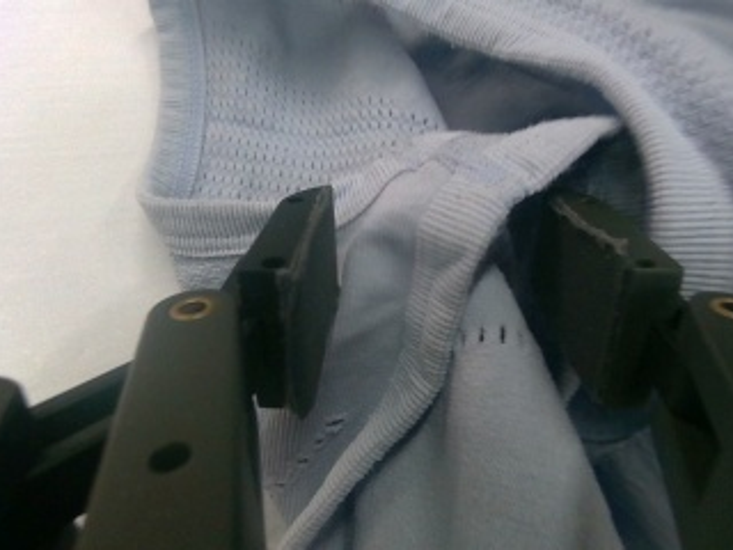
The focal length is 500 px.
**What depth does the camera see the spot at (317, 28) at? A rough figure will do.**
6 inches

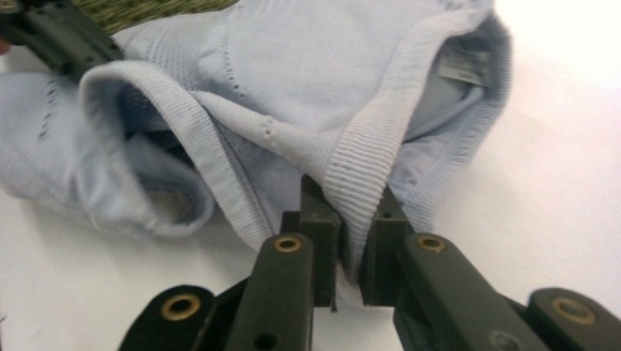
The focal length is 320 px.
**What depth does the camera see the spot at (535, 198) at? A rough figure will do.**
7 inches

